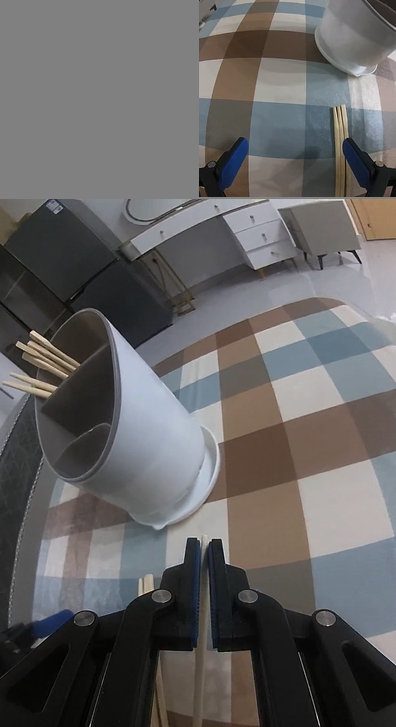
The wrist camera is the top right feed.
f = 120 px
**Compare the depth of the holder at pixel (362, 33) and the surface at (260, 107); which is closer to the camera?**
holder at pixel (362, 33)

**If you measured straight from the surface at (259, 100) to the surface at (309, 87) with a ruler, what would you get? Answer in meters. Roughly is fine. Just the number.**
0.06

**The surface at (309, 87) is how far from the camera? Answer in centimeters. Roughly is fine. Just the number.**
15

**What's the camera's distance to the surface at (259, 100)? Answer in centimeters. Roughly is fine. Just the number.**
14

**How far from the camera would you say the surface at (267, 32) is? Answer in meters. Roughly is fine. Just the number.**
0.17

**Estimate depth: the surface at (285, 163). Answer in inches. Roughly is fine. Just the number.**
5

